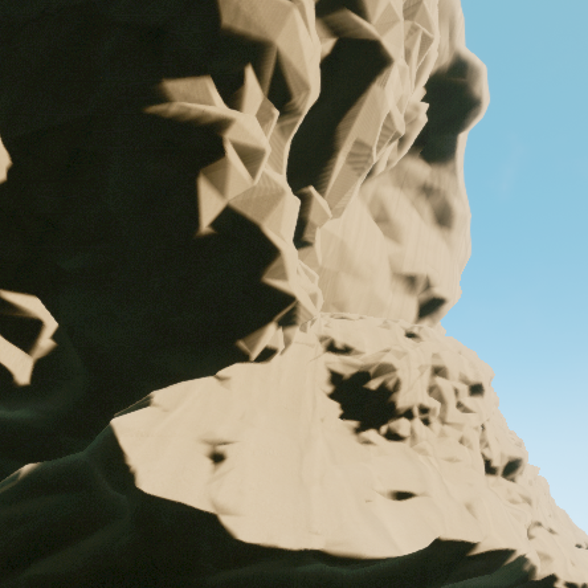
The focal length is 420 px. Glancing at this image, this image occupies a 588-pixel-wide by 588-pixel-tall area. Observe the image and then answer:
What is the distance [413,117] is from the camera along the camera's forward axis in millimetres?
22509

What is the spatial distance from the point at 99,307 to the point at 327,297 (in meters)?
11.3

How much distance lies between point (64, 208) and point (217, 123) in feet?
13.8

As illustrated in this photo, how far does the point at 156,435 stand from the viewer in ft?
27.0

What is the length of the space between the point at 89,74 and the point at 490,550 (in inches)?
539

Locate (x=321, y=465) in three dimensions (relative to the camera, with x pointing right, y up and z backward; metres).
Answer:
(0.63, -3.78, -9.27)

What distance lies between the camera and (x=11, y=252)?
32.6 feet

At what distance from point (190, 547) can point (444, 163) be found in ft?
86.7

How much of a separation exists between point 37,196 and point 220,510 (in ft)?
27.2

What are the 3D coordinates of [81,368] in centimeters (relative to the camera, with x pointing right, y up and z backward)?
(-521, -187, -1094)

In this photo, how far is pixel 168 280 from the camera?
1136cm

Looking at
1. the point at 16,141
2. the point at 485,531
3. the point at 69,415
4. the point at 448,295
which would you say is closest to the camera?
the point at 485,531

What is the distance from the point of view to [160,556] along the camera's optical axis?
6.51 metres

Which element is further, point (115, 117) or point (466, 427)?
point (466, 427)

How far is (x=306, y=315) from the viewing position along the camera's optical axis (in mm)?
13390

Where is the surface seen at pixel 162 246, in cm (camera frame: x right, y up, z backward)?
(-329, 119, -1107)

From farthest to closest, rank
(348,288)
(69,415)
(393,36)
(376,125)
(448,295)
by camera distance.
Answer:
(448,295)
(348,288)
(376,125)
(393,36)
(69,415)

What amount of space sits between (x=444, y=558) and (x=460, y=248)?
2462 centimetres

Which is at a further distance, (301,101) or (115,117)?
(301,101)

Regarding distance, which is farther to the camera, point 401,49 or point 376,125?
point 376,125

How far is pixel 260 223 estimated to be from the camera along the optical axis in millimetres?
11609

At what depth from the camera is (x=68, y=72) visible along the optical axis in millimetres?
10370

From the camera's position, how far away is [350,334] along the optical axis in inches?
630
